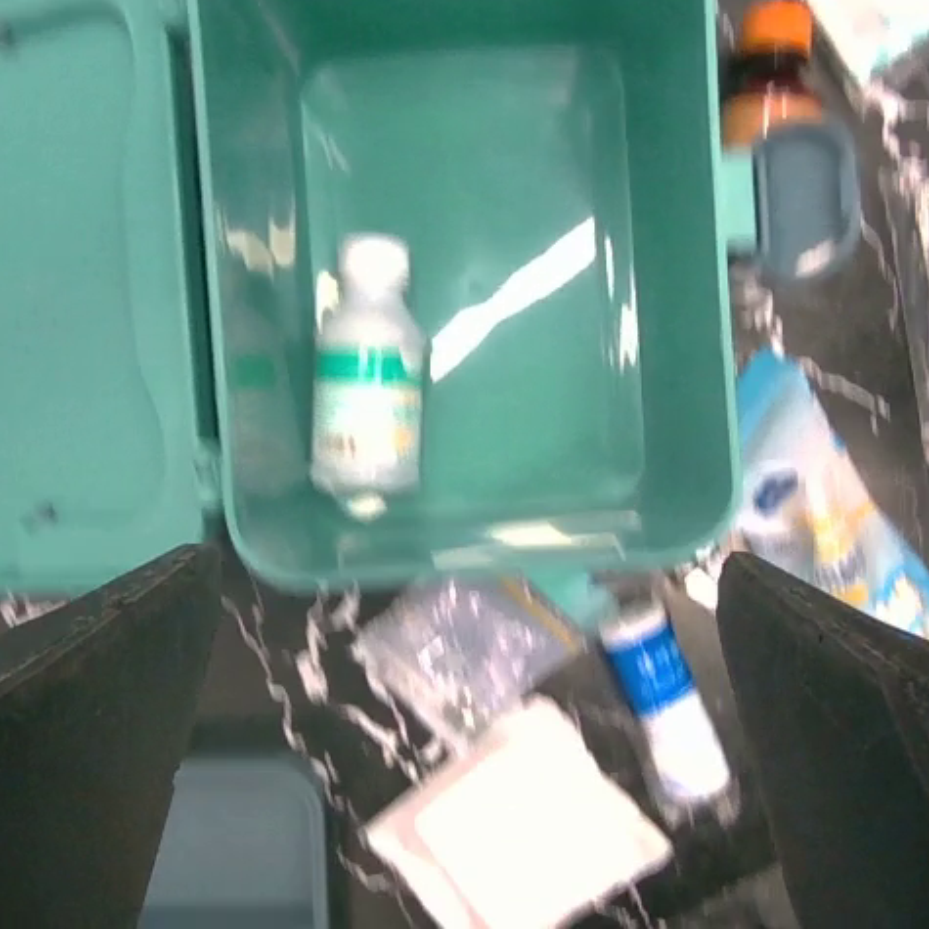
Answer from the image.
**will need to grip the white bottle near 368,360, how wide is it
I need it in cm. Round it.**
4 cm

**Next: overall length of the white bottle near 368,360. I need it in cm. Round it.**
10 cm

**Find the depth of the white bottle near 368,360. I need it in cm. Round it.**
33 cm

